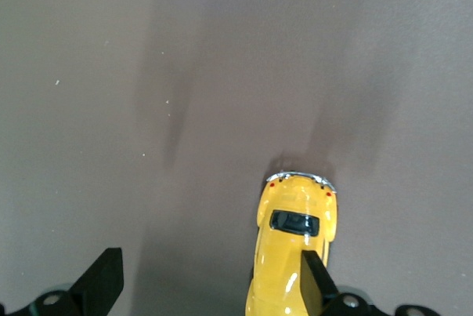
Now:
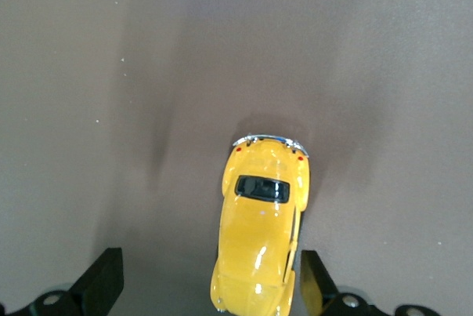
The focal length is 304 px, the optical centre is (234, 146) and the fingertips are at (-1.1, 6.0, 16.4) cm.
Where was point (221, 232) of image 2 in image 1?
[256, 259]
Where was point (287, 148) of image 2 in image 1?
[316, 184]
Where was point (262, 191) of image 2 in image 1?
[294, 225]
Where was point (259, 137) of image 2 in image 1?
[290, 174]
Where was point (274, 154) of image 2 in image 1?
[304, 191]
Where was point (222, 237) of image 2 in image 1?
[257, 264]
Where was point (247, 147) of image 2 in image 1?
[279, 182]
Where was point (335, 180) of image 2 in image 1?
[360, 212]
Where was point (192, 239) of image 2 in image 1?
[227, 262]
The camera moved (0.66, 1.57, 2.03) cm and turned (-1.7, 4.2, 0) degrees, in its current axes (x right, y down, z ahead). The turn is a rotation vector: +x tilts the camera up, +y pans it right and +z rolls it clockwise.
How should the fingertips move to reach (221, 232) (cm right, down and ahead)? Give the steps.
In image 1: (256, 259)
Lens distortion: small
Corrected for the turn = (256, 259) rotated by (1.7, -4.2, 0) degrees = (234, 249)
Disparity in y = 249 - 232 = 17 px
Pixels from centre = 249 - 146 = 103 px
Depth = (focal length * move down - pixels from centre * move ahead) / disparity = (304 * 1.57 - 103 * 2.03) / 17 = (477.28 - 209.09) / 17 = 268.19 / 17 = 15.8 cm
Right of the camera = (x - centre x) * depth / focal length = (221 - 234) * 15.8 / 304 = -0.7 cm
Down from the camera = (y - centre y) * depth / focal length = (232 - 146) * 15.8 / 304 = 4.5 cm
From the fingertips = (right, down, depth) - fingertips = (-0.7, 4.5, 15.8) - (-1.1, 6.0, 16.4) = (0.4, -1.5, -0.6) cm
Would the fingertips close on that exact spot? maybe
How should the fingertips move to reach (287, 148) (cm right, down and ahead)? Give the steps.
In image 1: (316, 184)
Lens distortion: small
Corrected for the turn = (316, 184) rotated by (1.7, -4.2, 0) degrees = (292, 174)
Disparity in y = 174 - 148 = 26 px
Pixels from centre = 174 - 146 = 28 px
Depth = (focal length * move down - pixels from centre * move ahead) / disparity = (304 * 1.57 - 28 * 2.03) / 26 = (477.28 - 56.84) / 26 = 420.44 / 26 = 16.2 cm
Right of the camera = (x - centre x) * depth / focal length = (287 - 234) * 16.2 / 304 = 2.8 cm
Down from the camera = (y - centre y) * depth / focal length = (148 - 146) * 16.2 / 304 = 0.1 cm
From the fingertips = (right, down, depth) - fingertips = (2.8, 0.1, 16.2) - (-1.1, 6.0, 16.4) = (3.9, -5.9, -0.2) cm
Would the fingertips close on that exact spot? no
